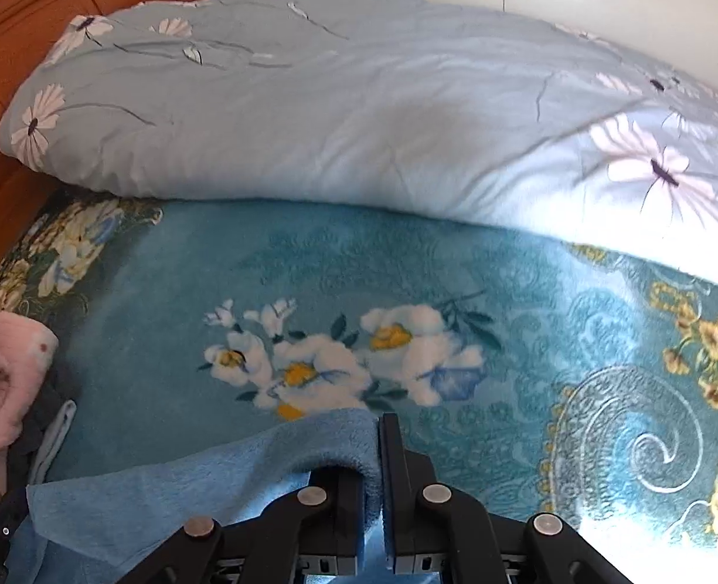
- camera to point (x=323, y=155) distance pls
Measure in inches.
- Around 13.5 in.
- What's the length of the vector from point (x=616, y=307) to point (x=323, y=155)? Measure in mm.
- Approximately 307 mm.
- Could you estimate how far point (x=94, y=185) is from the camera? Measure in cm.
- 45.2 cm.
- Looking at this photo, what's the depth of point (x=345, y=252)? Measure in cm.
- Close to 33.4 cm.
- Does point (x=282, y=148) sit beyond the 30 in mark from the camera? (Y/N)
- N
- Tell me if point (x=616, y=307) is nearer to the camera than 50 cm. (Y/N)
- Y
